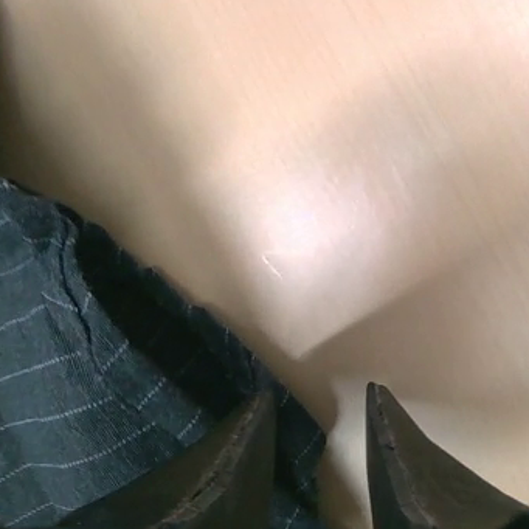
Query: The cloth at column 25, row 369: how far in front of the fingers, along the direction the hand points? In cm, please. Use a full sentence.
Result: Along where the gripper points, the separation between its tips and the cloth is 1.2 cm.
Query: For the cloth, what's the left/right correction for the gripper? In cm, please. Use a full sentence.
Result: In the left-right direction, the cloth is displaced from the claw by 7.7 cm to the left.
